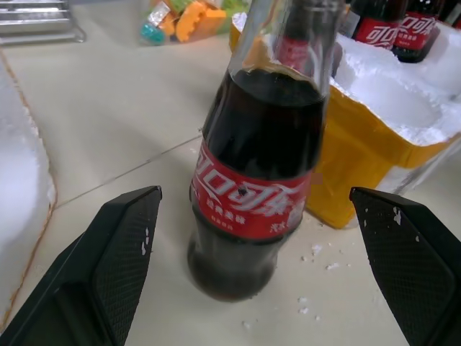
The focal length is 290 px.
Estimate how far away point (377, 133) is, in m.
0.154
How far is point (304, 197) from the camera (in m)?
0.123
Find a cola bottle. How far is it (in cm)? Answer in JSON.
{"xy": [263, 129], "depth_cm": 9.9}
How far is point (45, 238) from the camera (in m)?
0.185
